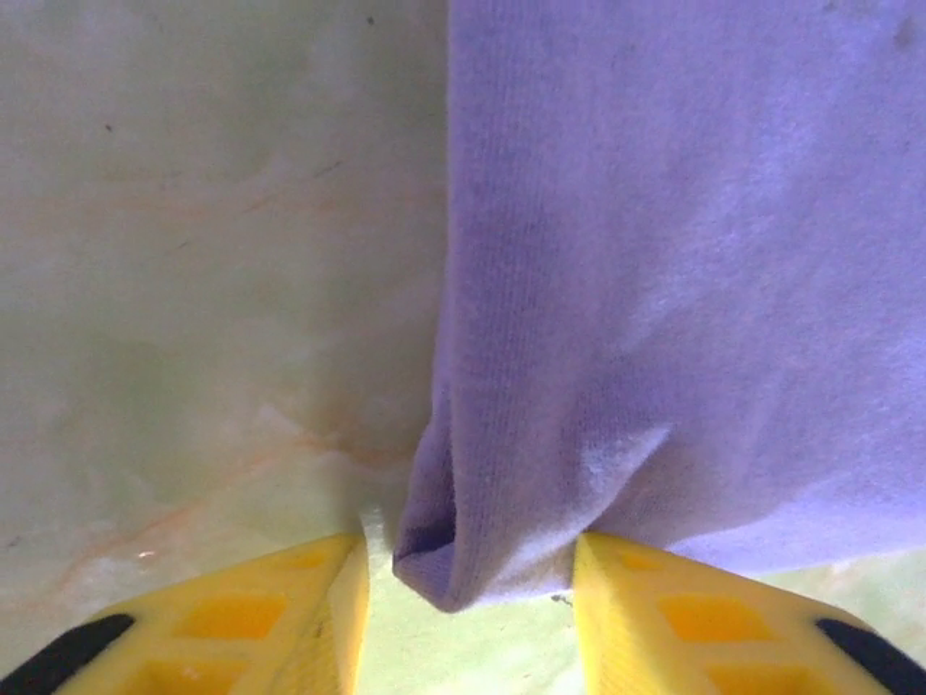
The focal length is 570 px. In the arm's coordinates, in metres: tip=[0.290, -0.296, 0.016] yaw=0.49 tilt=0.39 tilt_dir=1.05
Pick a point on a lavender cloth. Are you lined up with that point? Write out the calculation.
Lavender cloth: pixel (680, 368)
Spot straight below the gripper: (469, 524)
Error right in the image ≈ 0.034 m
Error up in the image ≈ 0.026 m
Image right, in the arm's axes = (cos(yaw), sin(yaw)) = (cos(0.49), sin(0.49)) = (0.882, 0.471)
Image up, in the arm's axes = (-sin(yaw), cos(yaw)) = (-0.471, 0.882)
Move = error right × image right + error up × image up = 0.034 × (0.882, 0.471) + 0.026 × (-0.471, 0.882) = (0.018, 0.039) m
Goal = tip + move = (0.290, -0.296) + (0.018, 0.039) = (0.308, -0.257) m
Length of the move = √(0.018² + 0.039²) = 0.043 m
Lined up (within 0.02 m)? 0.043 ≥ 0.02, so no
